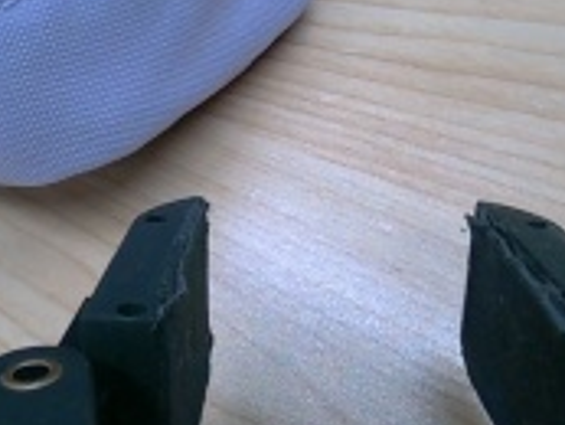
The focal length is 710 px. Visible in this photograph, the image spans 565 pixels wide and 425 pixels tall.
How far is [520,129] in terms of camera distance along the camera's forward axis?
0.14m

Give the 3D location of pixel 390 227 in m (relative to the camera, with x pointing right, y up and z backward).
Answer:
(0.020, -0.003, -0.133)

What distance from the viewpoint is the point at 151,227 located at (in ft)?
0.30

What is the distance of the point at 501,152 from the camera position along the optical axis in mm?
141

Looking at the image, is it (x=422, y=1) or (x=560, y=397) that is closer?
(x=560, y=397)

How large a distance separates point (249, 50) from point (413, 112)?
0.04 m

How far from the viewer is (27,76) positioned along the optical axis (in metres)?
0.11

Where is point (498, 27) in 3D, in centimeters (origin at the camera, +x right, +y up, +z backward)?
(4.9, 4.2, -16.2)

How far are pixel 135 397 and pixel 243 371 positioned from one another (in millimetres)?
49

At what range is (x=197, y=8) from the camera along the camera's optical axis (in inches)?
5.00

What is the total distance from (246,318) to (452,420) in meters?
0.04

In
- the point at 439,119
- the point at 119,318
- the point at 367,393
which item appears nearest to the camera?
the point at 119,318

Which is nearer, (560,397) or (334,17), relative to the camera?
(560,397)

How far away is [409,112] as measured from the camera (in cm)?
14.9

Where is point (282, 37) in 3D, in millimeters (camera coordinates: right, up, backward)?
(0, 41, -166)

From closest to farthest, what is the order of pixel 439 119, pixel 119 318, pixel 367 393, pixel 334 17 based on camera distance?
pixel 119 318 → pixel 367 393 → pixel 439 119 → pixel 334 17

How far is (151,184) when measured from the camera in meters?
0.14

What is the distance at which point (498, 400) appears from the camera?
0.09m

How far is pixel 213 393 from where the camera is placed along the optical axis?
117 millimetres

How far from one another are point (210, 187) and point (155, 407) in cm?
7.5

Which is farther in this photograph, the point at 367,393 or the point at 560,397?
the point at 367,393

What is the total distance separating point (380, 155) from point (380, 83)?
0.066 feet

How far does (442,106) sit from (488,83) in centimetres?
1.2
